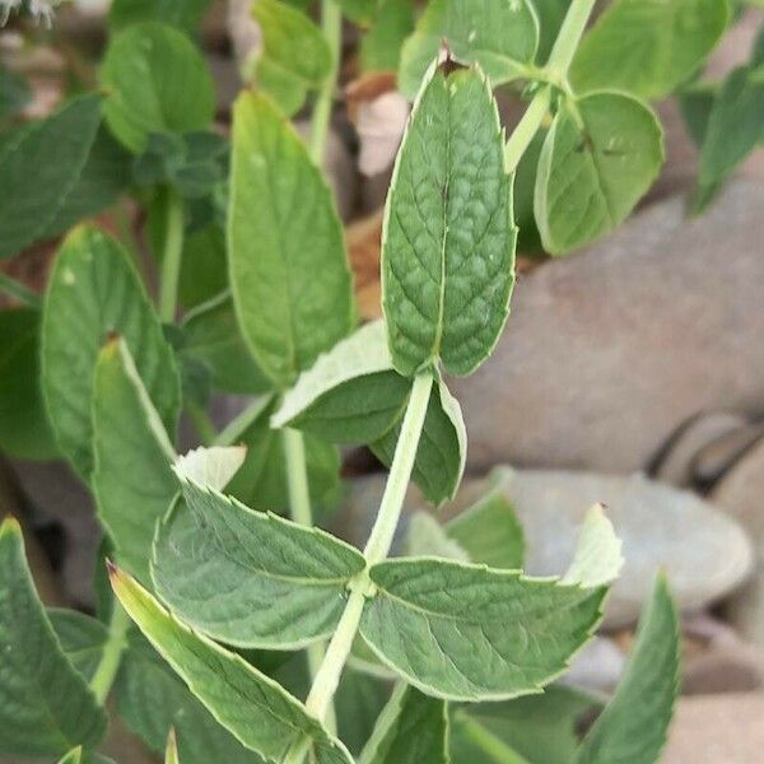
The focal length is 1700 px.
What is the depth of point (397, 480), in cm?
21.3
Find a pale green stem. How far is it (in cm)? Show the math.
Location: (304, 520)
Edges: (289, 428), (330, 728)
Apparent span = √((330 − 289)² + (728 − 428)²) = 303 px
Real span ≈ 4.8 cm
Depth = focal length × real span ÷ apparent span = 1700 × 4.8 ÷ 303 = 26.9 cm
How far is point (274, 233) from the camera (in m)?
0.268
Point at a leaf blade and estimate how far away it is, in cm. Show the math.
Location: (448, 231)
Edges: (446, 368), (459, 73)
Apparent span = √((459 − 446)² + (368 − 73)²) = 295 px
Real span ≈ 3.5 cm
Depth = focal length × real span ÷ apparent span = 1700 × 3.5 ÷ 295 = 20.2 cm
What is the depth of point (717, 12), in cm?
26.9
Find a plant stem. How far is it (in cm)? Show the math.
Location: (371, 551)
Edges: (298, 762), (432, 376)
Apparent span = √((432 − 298)² + (762 − 376)²) = 409 px
Real span ≈ 5.1 cm
Depth = focal length × real span ÷ apparent span = 1700 × 5.1 ÷ 409 = 21.2 cm
